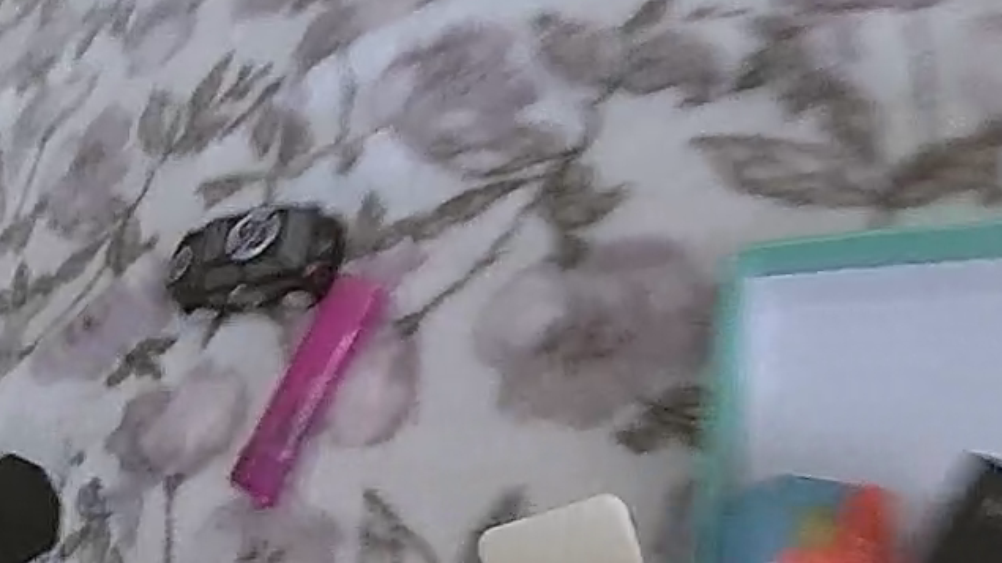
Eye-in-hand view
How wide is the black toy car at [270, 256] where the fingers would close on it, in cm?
Close to 3.4cm.
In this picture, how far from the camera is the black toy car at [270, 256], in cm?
Around 30.7cm.
